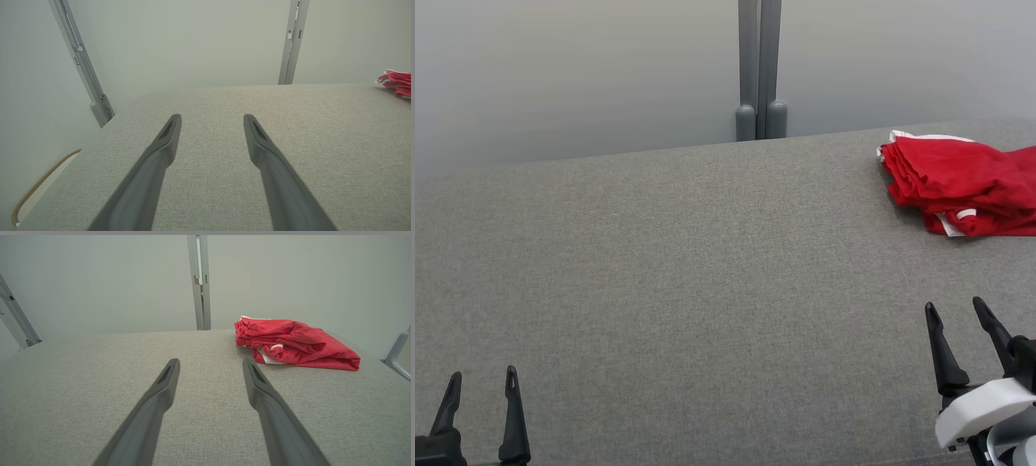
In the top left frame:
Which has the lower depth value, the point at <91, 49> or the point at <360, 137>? The point at <360, 137>.
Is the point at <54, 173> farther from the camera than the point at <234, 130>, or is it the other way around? The point at <54, 173>.
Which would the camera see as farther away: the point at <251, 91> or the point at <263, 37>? The point at <263, 37>.
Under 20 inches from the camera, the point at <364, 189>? Yes.
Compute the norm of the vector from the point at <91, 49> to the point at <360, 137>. 41.0 inches.
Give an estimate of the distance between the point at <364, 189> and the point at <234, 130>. 8.0 inches.
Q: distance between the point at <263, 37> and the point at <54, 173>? 39.1 inches.
